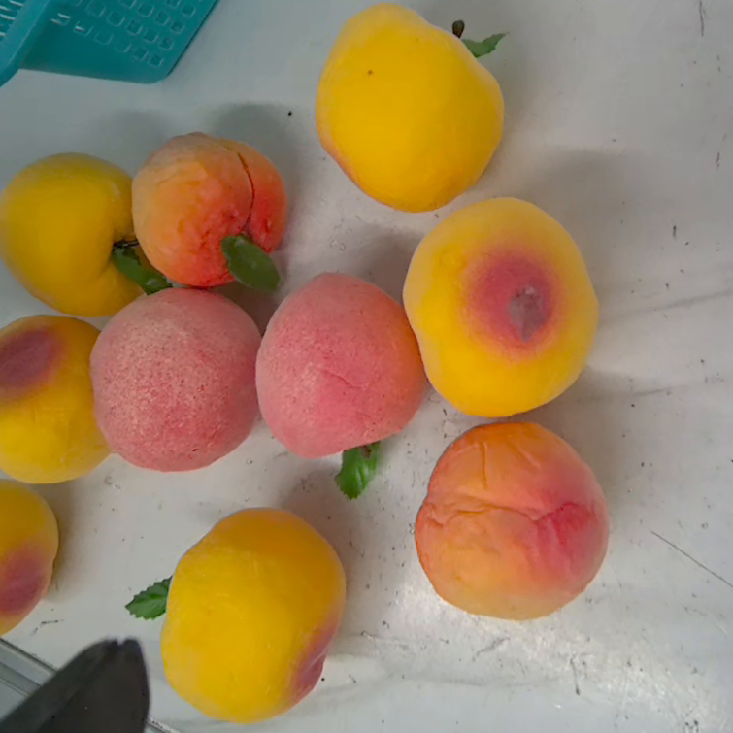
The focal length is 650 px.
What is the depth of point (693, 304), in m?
0.267
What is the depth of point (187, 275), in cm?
29.9
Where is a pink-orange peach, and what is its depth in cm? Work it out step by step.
Pixel: (340, 356)
Edges: (309, 282), (359, 445)
Span in the image = sqrt((359 - 309)^2 + (445 - 282)^2) = 170 px
Physical span: about 6.6 cm
Depth = focal length * physical span / span in the image = 650 * 6.6 / 170 = 25.2 cm
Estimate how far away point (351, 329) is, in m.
0.257
